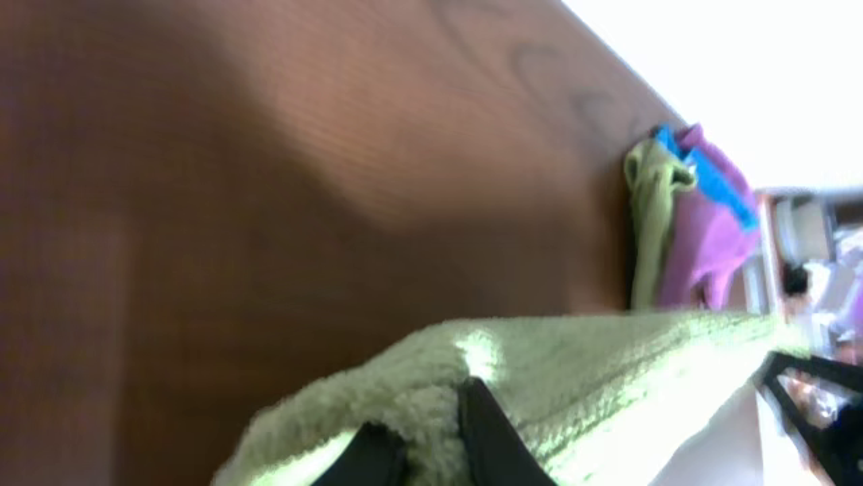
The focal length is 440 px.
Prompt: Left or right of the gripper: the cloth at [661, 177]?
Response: Right, as far as I can tell.

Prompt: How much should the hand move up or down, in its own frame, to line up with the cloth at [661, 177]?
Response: Go 6.1 cm down.

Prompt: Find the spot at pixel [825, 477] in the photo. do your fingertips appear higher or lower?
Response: In the photo, the fingertips appear higher than the spot at pixel [825, 477].

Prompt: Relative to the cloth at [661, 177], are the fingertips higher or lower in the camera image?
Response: In the camera image, the fingertips appear lower than the cloth at [661, 177].

